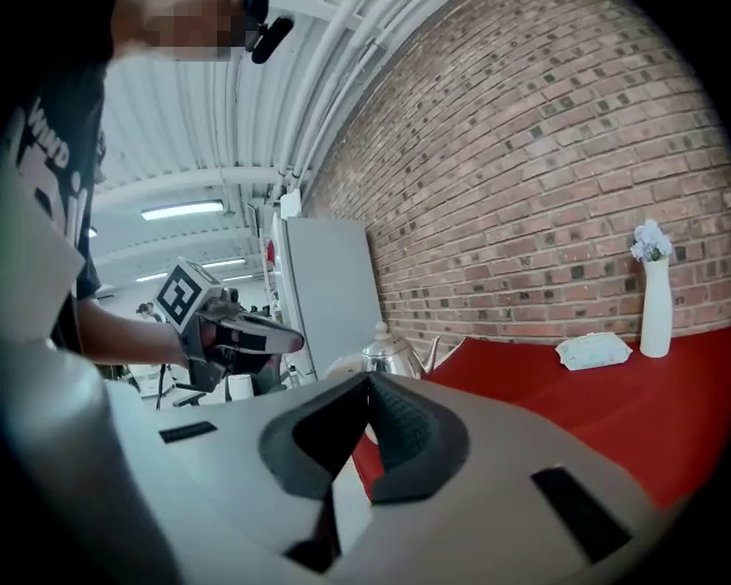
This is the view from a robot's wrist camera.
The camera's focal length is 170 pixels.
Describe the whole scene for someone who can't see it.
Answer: A wide-angle view from a gripper looks across a table by a wall, with a shiny metal pot with a lid and spout, a small pale packet and a white vase of pale blue flowers. On the left, a person in a dark printed shirt has a handheld device with a black-and-white square marker on it. Behind them is a large indoor room with a white ribbed ceiling, pipes and strip lights.
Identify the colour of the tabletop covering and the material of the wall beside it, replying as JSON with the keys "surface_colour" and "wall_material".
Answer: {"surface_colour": "red", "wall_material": "brick"}
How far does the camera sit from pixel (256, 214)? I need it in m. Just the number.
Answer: 2.516
